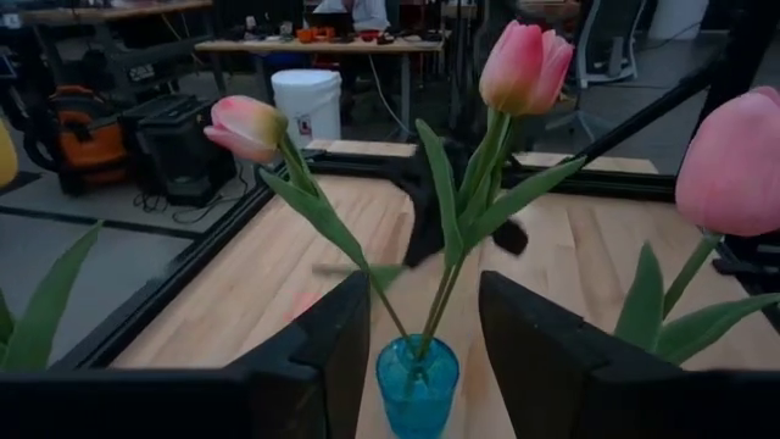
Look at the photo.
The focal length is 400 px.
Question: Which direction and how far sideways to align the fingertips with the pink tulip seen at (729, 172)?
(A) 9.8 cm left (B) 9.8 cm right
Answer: (B) 9.8 cm right

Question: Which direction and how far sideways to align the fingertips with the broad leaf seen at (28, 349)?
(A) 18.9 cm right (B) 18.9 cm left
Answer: (B) 18.9 cm left

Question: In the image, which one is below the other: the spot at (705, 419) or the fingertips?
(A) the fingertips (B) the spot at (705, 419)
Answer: (B) the spot at (705, 419)

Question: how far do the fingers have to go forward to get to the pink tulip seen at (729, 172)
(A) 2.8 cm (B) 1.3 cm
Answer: (A) 2.8 cm

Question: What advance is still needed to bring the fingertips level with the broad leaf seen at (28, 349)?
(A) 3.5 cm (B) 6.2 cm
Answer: (B) 6.2 cm

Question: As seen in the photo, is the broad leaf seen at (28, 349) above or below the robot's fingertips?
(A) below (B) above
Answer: (A) below

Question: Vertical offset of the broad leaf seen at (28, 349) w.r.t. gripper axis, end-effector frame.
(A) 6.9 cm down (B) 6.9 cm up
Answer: (A) 6.9 cm down

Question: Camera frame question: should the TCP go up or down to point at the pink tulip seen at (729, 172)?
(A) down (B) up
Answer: (B) up

